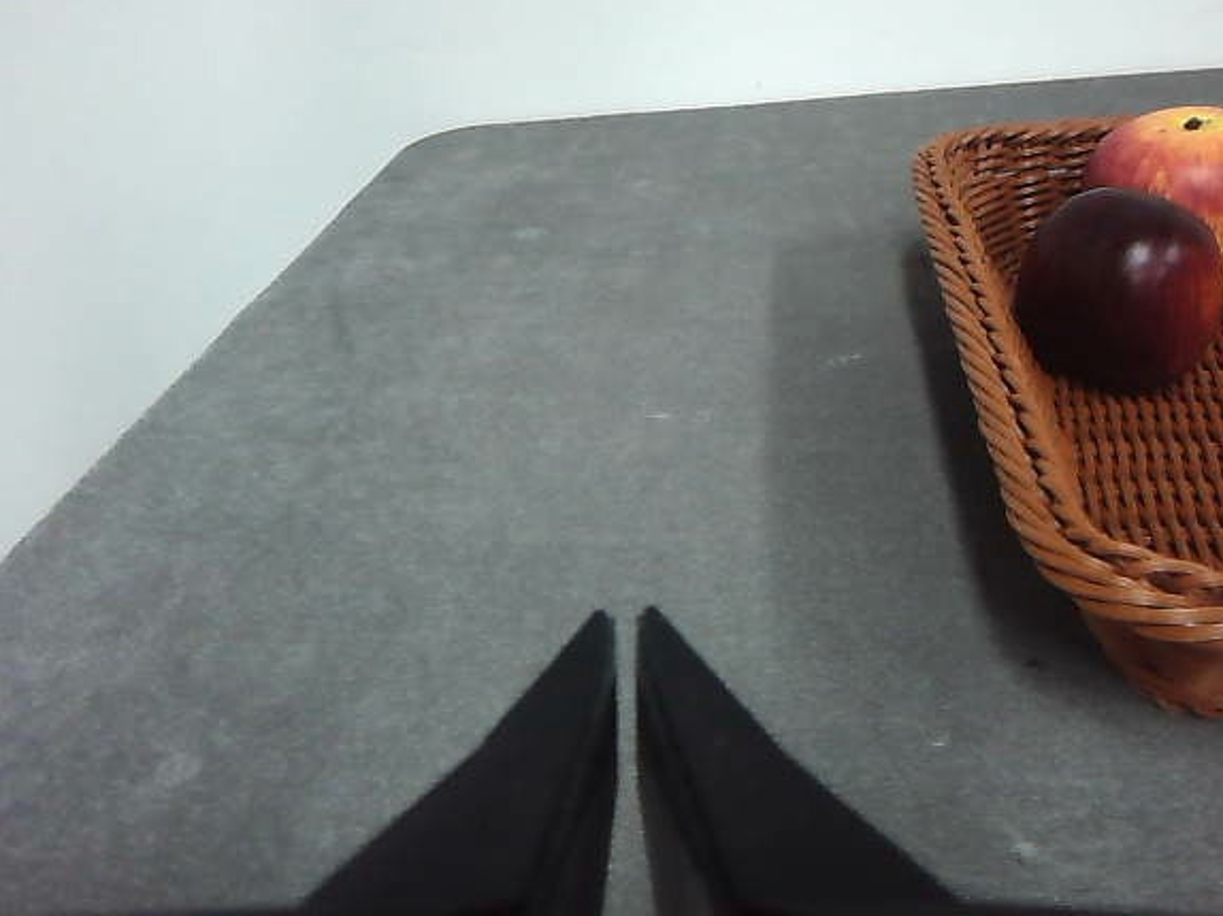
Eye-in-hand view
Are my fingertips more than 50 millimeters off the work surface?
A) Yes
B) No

A) Yes

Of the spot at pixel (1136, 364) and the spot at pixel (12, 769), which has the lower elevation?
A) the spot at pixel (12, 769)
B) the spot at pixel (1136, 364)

A) the spot at pixel (12, 769)

